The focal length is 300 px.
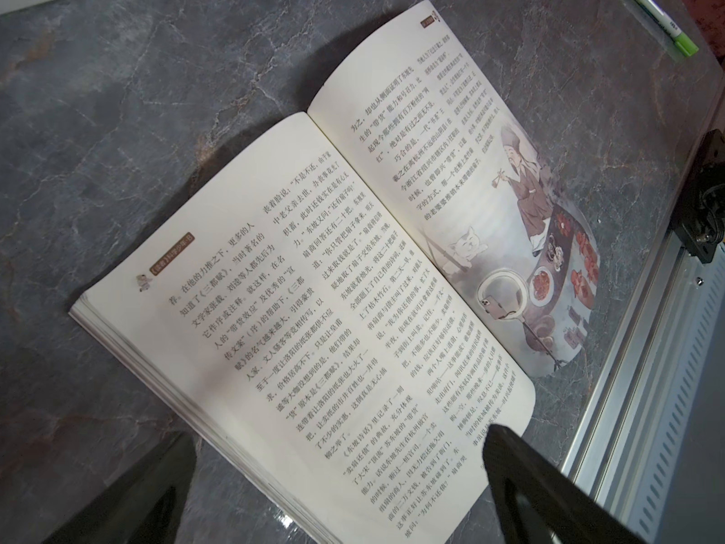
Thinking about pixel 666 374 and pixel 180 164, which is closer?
pixel 180 164

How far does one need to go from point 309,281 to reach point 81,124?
156 mm

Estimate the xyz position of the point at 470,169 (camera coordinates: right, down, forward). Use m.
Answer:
(0.077, -0.069, 0.226)

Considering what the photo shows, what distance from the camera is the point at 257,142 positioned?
177 mm

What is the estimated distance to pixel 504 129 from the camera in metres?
0.260

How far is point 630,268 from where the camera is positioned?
1.168 ft

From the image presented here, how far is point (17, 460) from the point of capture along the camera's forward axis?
0.133 meters

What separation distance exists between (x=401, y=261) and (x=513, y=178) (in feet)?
0.385

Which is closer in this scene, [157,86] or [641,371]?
[157,86]

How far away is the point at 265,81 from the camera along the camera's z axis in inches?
8.33

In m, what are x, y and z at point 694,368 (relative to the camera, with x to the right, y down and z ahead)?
(0.371, 0.101, 0.372)

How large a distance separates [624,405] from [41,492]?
0.448 metres

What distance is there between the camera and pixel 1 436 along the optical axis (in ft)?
0.433

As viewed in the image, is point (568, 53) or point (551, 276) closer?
point (551, 276)

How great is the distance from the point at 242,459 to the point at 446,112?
253 mm

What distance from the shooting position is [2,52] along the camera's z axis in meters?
0.150

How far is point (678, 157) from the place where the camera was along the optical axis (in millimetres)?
433

